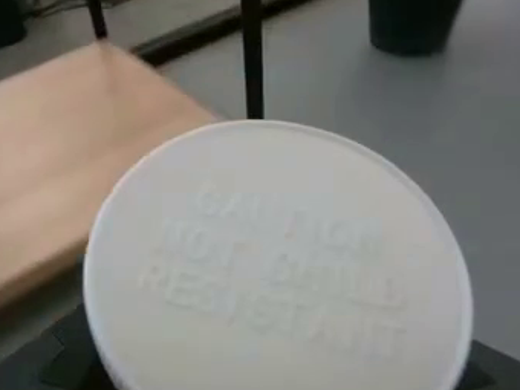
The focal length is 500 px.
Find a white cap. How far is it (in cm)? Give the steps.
Position in the image: (280, 292)
Opposite edges: (84, 296), (470, 296)
Size in pixels = 470 - 84 = 386 px
Real size: about 4.9 cm
Depth = focal length * real size / size in pixels = 500 * 4.9 / 386 = 6.3 cm
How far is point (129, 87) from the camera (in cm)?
35.3
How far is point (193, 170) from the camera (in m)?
0.074
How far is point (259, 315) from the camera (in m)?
0.062
